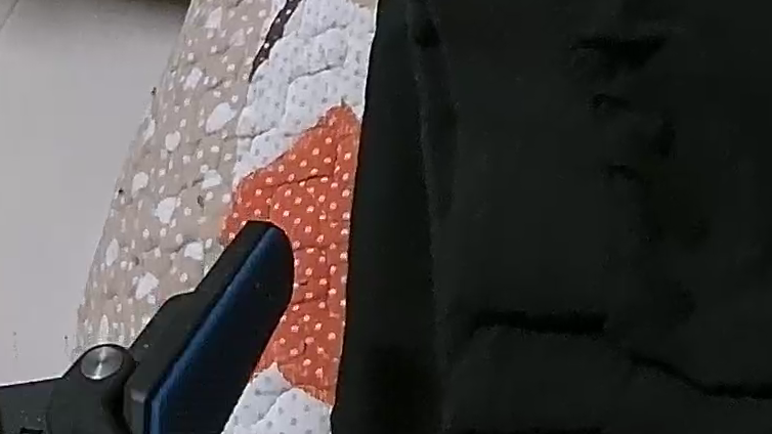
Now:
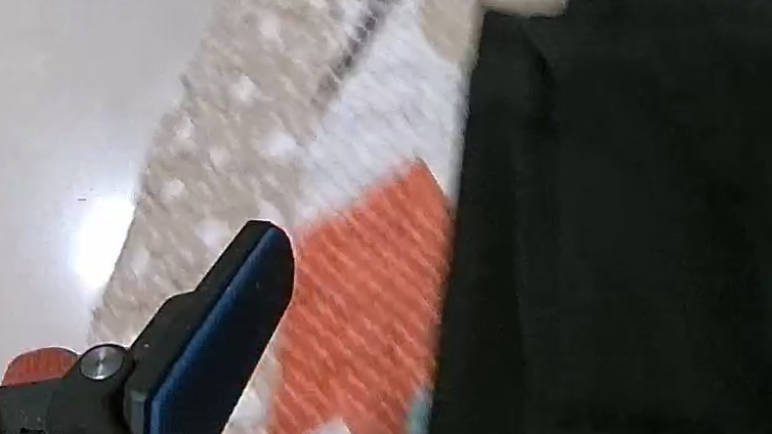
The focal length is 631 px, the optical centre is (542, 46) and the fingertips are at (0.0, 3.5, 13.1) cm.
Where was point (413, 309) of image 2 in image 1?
[338, 243]
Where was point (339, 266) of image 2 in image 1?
[271, 213]
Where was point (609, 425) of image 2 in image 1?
[550, 343]
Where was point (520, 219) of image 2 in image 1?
[421, 130]
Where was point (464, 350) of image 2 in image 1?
[376, 267]
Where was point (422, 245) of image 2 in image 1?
[346, 180]
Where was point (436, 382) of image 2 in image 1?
[352, 305]
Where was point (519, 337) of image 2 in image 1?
[425, 246]
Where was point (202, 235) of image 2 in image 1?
[159, 215]
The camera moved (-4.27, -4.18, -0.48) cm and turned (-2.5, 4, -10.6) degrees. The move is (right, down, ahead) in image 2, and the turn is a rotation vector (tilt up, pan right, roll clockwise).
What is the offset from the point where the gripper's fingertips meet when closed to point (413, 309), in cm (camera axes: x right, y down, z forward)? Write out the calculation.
In image 1: (338, 243)
Lens distortion: large, but it mostly cancels out here
Corrected for the turn = (338, 243) rotated by (2.5, -4, 10.6) degrees = (260, 173)
Shift in x = 260 - 413 = -153 px
Pixels from centre = 260 - 542 = -282 px
Depth = (focal length · move right - pixels from centre · move ahead) / shift = (631 · (-4.27) - (-282) · (-0.48)) / (-153) = (-2694.37 - 135.36) / (-153) = -2829.73 / (-153) = 18.5 cm
Right of the camera ≈ -4.1 cm
Down from the camera ≈ 8.3 cm
From the fingertips = (right, down, depth) - fingertips = (-4.1, 8.3, 18.5) - (0.0, 3.5, 13.1) = (-4.1, 4.8, 5.4) cm
Would the fingertips close on that exact spot? no
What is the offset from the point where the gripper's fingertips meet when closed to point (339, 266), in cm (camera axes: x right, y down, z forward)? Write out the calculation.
In image 1: (271, 213)
Lens distortion: too large to triangulate
Estimated depth ≈ 18.3 cm
Right of the camera ≈ -6.4 cm
Down from the camera ≈ 6.9 cm
From the fingertips = (right, down, depth) - fingertips = (-6.4, 6.9, 18.3) - (0.0, 3.5, 13.1) = (-6.4, 3.4, 5.2) cm
Would the fingertips close on that exact spot? no
